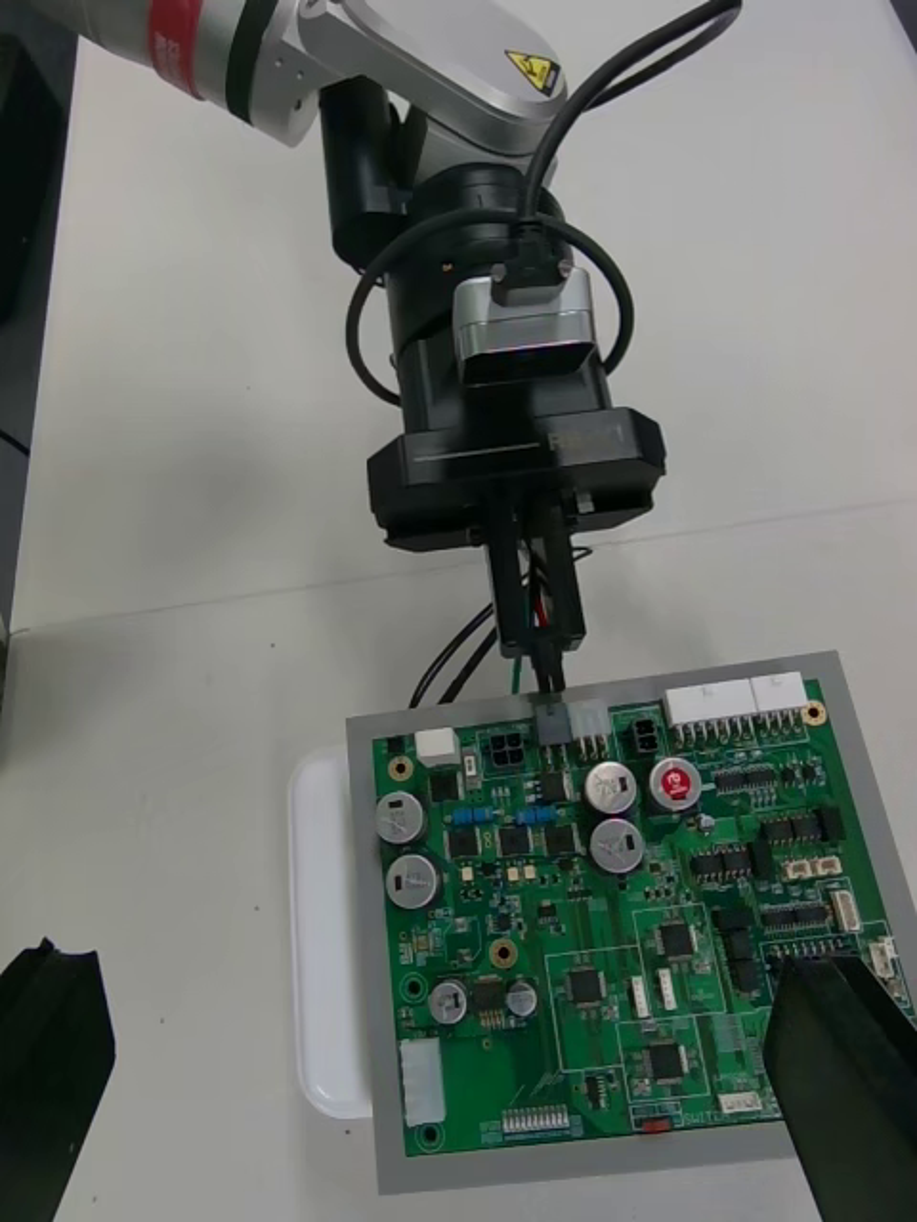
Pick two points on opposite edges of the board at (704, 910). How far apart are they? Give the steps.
Physical size: about 17.0 cm
Edge pixels: (386, 940), (879, 894)
Size in pixels = sqrt((879 - 386)^2 + (940 - 894)^2) = 495 px
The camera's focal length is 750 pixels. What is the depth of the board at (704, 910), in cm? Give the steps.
Depth = focal length * physical size / size in pixels = 750 * 17.0 / 495 = 25.8 cm
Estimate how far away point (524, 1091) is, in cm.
24.5
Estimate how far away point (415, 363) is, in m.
0.303
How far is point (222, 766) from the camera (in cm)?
44.7
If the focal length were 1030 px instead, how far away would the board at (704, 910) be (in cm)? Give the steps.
Depth = focal length * physical size / size in pixels = 1030 * 17.0 / 495 = 35.4 cm
